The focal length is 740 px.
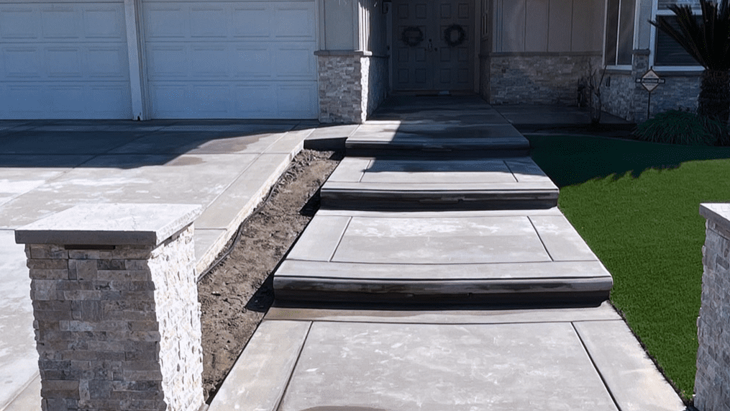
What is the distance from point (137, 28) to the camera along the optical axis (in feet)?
34.6

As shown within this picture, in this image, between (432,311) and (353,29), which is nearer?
(432,311)

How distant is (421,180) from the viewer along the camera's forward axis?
6.83 meters

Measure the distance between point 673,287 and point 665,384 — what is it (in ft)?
4.37

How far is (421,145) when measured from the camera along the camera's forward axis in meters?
8.10

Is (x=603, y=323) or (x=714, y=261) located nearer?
(x=714, y=261)

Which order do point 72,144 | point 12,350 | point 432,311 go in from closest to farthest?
1. point 12,350
2. point 432,311
3. point 72,144

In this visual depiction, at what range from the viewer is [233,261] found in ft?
16.8

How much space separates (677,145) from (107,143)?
6790mm

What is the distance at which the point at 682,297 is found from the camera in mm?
4463

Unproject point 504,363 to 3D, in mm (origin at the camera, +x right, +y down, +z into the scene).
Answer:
(693, 779, 3707)

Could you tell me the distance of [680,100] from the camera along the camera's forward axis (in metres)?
10.3

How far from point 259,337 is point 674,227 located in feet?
11.3

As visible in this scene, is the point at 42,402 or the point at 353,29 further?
the point at 353,29

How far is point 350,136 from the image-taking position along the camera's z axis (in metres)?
8.66

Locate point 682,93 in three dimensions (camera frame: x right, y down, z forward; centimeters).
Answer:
(443, -157, 1025)

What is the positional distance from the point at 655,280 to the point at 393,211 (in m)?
2.33

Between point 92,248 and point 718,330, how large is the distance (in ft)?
7.98

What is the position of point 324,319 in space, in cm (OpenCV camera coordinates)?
(-24, 67, 439)

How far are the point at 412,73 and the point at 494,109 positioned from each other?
403cm

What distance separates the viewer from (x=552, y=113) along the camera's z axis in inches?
467

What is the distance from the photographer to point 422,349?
3891 millimetres

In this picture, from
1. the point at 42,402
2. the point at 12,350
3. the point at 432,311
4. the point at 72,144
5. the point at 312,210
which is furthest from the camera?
the point at 72,144
